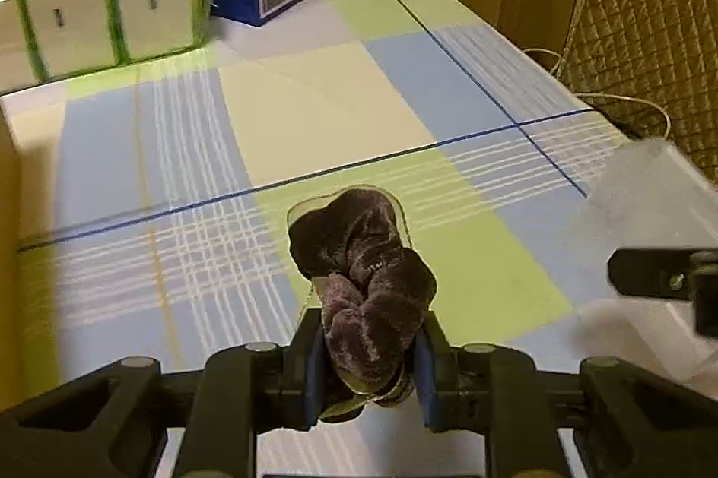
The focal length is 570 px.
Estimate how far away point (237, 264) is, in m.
0.346
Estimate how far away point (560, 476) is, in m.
0.061
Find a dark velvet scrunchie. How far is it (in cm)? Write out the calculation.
Location: (366, 280)
Edge pixels: (323, 313), (432, 273)
Size in the image = sqrt((432 - 323)^2 + (313 - 273)^2) = 116 px
True size ≈ 3.0 cm
Distance from the camera = focal length * true size / size in the image = 570 * 3.0 / 116 = 14.7 cm
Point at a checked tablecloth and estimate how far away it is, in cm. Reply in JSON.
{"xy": [252, 113], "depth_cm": 46.5}
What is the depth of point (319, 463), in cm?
25.0
